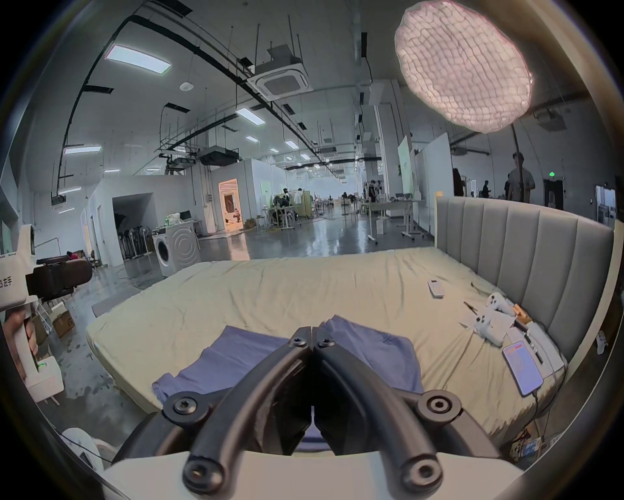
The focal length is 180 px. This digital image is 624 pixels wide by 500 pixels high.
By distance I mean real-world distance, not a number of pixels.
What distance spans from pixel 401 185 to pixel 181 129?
899.5 cm

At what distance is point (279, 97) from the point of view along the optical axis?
3028mm

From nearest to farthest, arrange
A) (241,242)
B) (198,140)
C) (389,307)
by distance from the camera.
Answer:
(389,307) → (241,242) → (198,140)

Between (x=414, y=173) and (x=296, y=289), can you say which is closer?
(x=296, y=289)

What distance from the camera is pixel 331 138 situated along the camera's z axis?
23.602ft

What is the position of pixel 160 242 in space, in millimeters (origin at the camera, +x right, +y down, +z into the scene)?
(-2444, -125, 2308)

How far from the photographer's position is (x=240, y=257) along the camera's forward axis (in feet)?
11.69

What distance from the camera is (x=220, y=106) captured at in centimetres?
484.4

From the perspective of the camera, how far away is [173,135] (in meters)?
5.40

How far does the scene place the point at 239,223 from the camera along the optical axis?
7495 millimetres

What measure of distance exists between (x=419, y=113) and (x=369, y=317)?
27.069 ft

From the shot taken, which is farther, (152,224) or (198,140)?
(198,140)

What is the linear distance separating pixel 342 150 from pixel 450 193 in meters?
6.24

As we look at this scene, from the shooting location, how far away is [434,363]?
1.049 ft

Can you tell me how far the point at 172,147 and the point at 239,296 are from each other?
23.853ft

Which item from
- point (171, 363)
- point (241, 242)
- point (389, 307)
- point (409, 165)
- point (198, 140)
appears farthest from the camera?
point (198, 140)

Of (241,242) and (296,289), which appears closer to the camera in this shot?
(296,289)

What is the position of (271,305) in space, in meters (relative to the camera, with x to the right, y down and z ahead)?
(-0.159, 0.216, 0.685)

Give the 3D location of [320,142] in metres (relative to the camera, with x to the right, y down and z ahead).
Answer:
(0.393, -4.795, 7.364)

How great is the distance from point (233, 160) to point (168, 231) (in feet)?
19.25

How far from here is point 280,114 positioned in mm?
5072

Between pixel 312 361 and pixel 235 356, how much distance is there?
1.527 feet

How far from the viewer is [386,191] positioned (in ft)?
18.40
